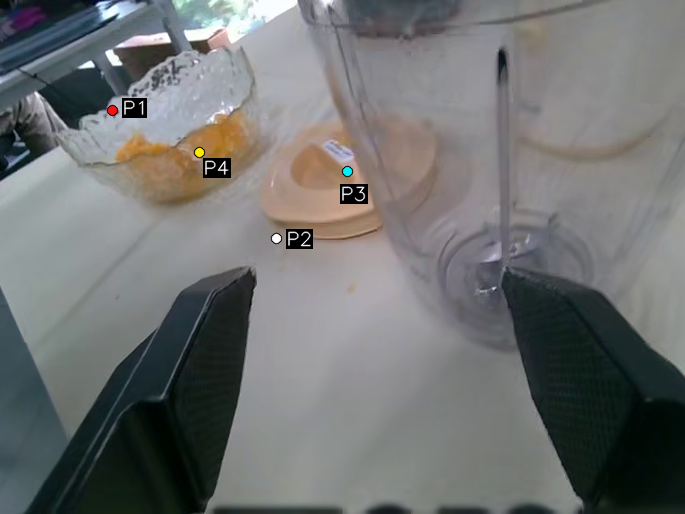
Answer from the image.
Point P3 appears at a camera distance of 31.2 cm.
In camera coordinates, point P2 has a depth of 31.7 cm.
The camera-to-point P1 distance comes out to 43.1 cm.
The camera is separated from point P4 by 35.6 cm.
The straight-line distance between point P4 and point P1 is 15.2 cm.
